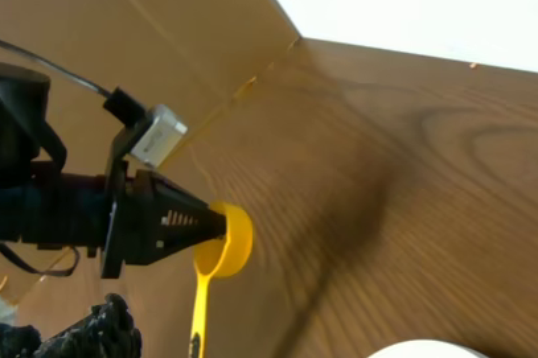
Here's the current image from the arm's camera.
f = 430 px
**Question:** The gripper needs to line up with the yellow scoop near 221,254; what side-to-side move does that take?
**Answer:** 9.5 cm to the left.

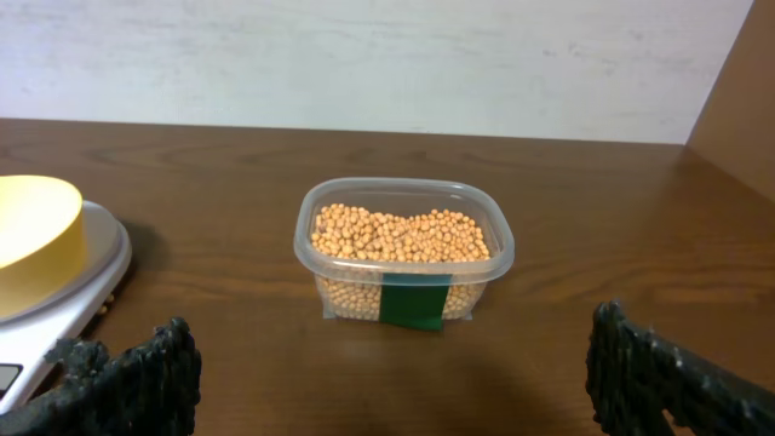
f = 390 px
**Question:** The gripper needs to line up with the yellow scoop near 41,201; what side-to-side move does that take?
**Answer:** 25.5 cm to the left.

